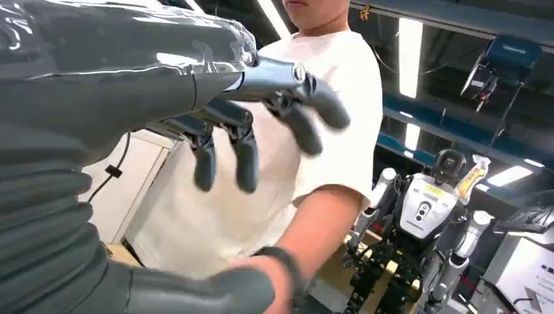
> depth of the surface at (389, 261)
No need to be exact.
Roughly 1.8 m.
> i need the depth for the surface at (451, 280)
No need to be exact.
Roughly 1.6 m.
> Please report how much more distance separates the camera from the surface at (400, 190) than from the surface at (117, 184). No need to be exact.
Roughly 1.2 m.
> what is distance of the surface at (465, 193) to the camera
No need to be exact.
Roughly 1.6 m.
> If you measured from the camera, would the surface at (355, 241) or the surface at (162, 142) be closer?
The surface at (162, 142).
